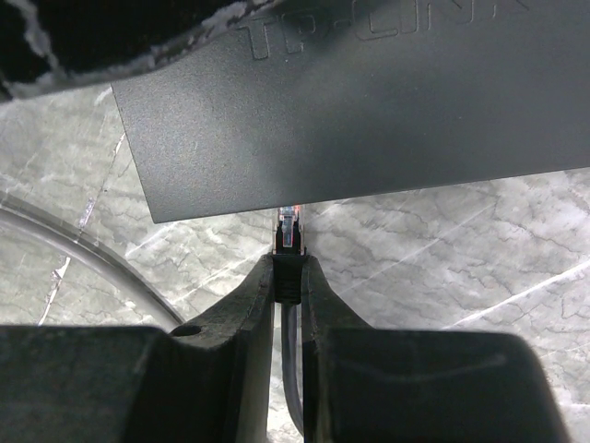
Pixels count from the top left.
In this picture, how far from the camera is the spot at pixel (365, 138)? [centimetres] About 10.8 centimetres
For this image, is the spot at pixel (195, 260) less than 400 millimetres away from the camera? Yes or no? Yes
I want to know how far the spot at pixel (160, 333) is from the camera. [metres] About 0.040 metres
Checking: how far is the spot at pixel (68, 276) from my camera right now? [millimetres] About 162 millimetres
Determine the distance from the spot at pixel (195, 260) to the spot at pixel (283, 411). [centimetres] About 9.0 centimetres
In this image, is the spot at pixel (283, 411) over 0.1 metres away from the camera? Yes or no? Yes
